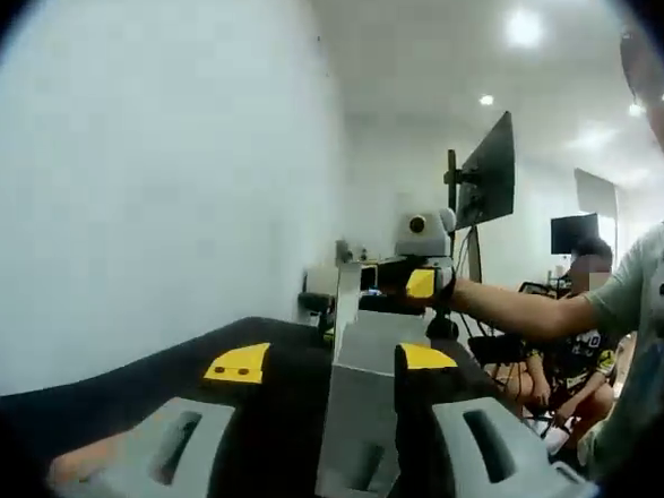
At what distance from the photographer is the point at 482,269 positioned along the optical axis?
2.202m

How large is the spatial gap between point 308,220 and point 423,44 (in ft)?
5.193

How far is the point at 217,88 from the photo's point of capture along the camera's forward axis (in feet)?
1.479

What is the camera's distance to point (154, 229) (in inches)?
14.27

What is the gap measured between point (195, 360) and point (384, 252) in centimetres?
218.3

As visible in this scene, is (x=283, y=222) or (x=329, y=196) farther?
(x=329, y=196)

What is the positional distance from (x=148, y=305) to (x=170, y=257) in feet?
0.363

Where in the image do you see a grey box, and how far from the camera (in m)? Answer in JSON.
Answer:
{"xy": [363, 421], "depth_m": 0.126}

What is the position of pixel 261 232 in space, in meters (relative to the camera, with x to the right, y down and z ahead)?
(-0.246, -0.057, 0.815)

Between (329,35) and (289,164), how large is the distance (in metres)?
1.238

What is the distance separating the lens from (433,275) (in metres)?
0.220

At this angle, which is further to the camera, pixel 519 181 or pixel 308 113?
pixel 519 181

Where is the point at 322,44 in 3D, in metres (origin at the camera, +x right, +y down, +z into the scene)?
(-0.057, -1.415, 1.215)

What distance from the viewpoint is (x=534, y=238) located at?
2.065 m

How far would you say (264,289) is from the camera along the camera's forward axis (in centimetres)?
86.4

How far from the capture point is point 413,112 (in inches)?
83.31

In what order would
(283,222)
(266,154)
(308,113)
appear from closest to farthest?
1. (266,154)
2. (283,222)
3. (308,113)

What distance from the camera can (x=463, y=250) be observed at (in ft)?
7.222
